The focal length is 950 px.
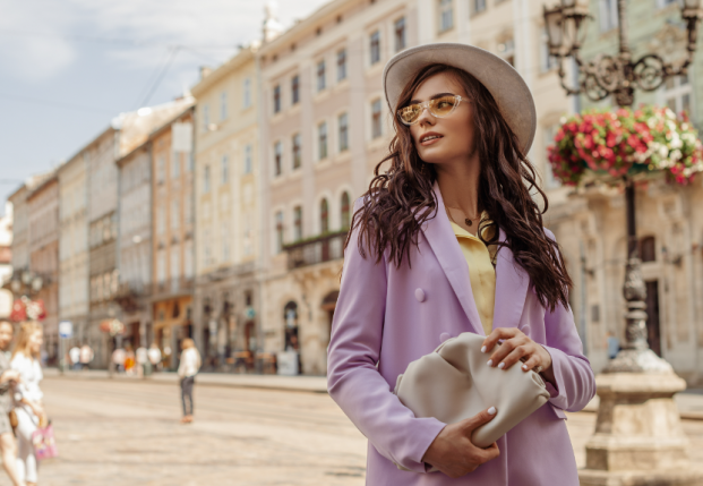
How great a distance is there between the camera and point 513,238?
85.4 inches

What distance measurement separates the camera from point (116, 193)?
2469 inches

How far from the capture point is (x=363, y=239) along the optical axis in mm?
2065

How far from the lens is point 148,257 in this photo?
56237 millimetres

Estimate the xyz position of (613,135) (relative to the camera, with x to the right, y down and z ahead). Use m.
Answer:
(2.23, -0.92, 8.12)

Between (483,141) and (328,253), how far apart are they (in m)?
33.6

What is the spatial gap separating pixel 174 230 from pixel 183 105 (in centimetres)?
1192

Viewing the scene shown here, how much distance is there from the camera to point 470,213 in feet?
7.27

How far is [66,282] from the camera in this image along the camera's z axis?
242 feet

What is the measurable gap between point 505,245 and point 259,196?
41.2 m

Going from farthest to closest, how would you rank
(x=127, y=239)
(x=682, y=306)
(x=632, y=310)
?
(x=127, y=239), (x=682, y=306), (x=632, y=310)

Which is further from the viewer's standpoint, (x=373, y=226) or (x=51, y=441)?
(x=51, y=441)

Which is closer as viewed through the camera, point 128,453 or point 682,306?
point 128,453

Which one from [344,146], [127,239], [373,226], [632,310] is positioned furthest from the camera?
[127,239]

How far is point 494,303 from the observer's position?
207cm

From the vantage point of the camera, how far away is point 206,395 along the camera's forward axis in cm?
2532

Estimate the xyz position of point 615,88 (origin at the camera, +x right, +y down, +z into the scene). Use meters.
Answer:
(2.55, -1.49, 9.23)

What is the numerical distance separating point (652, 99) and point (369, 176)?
13.2 meters

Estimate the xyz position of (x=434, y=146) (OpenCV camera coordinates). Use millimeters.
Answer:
(186, -217, 2147)

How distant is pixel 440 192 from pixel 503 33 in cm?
2822

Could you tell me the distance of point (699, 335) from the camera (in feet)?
72.9

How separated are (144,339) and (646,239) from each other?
121 ft
